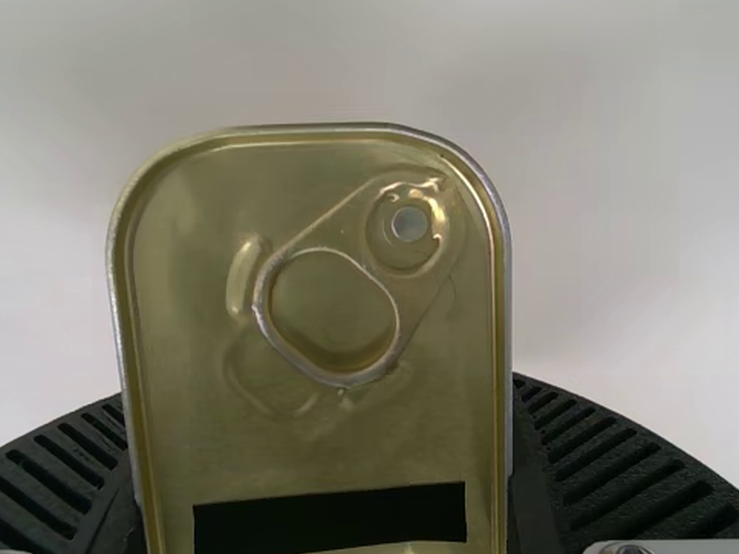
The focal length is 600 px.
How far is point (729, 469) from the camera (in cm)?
22.2
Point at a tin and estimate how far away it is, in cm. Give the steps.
Pixel: (323, 443)
Edge pixels: (127, 421), (504, 421)
Span in pixels = 504 - 127 = 377 px
True span ≈ 5.3 cm
Distance from the camera = focal length * true span / span in pixels = 600 * 5.3 / 377 = 8.4 cm
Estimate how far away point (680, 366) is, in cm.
21.6
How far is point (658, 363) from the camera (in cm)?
21.5
